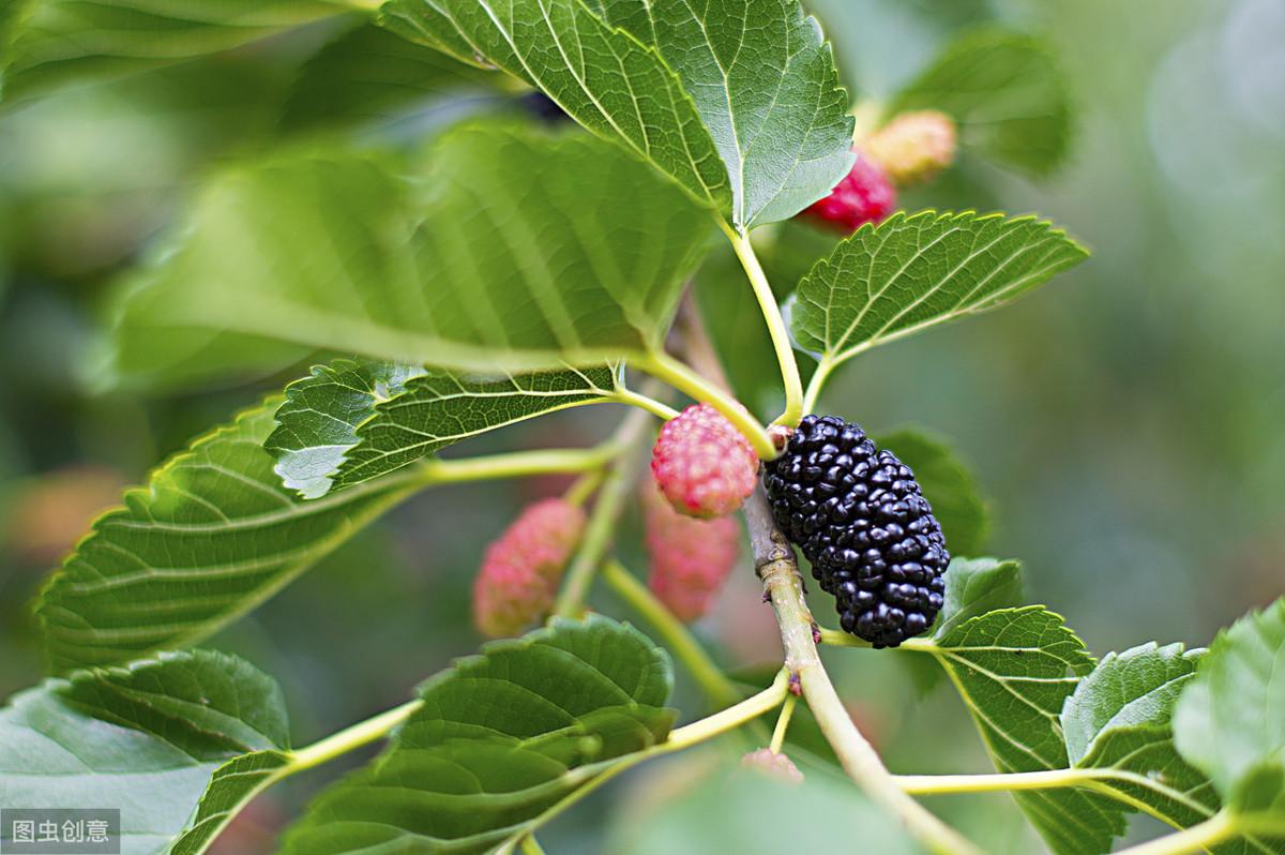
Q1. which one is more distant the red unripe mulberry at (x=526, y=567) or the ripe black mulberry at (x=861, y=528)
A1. the red unripe mulberry

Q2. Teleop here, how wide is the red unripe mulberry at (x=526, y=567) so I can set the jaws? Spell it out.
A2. one centimetre

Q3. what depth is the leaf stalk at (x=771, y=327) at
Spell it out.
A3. fifteen centimetres

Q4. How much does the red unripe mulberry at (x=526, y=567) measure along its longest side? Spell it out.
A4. two centimetres

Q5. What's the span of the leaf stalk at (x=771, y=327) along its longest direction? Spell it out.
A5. two centimetres

